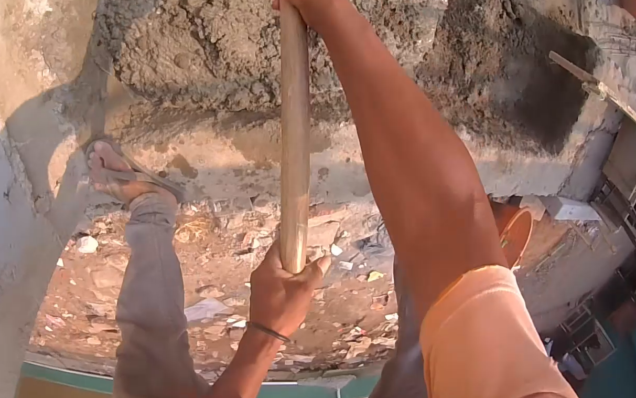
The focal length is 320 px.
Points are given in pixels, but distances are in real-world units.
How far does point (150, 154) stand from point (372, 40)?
537mm

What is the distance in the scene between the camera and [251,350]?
32.2 centimetres

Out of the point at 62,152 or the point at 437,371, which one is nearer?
the point at 437,371

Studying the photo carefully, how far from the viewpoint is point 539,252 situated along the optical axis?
4.809ft

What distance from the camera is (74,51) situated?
0.43 metres

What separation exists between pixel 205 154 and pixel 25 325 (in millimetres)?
502

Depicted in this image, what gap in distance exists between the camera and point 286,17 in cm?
32.1

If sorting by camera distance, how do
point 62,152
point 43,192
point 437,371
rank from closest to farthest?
1. point 437,371
2. point 43,192
3. point 62,152

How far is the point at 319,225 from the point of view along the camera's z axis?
102.4 centimetres

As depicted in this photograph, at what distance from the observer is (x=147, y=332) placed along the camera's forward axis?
1.363 ft

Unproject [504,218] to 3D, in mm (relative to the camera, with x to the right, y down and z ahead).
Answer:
(650, 55, 971)

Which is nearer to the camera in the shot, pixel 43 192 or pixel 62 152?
pixel 43 192

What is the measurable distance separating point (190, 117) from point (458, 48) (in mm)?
729

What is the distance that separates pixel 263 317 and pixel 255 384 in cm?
8.2

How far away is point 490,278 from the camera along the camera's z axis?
0.19m

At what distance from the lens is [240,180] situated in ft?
2.32

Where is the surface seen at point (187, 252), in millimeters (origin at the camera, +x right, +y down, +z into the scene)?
(-451, 187, 1042)

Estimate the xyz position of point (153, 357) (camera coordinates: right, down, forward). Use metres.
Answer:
(-0.234, 0.236, 0.388)

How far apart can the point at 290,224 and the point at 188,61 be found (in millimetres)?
448

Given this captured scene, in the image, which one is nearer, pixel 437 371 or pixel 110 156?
pixel 437 371

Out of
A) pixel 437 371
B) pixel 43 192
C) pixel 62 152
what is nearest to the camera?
pixel 437 371

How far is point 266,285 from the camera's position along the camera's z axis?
0.36 meters

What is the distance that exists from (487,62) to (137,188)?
3.254ft
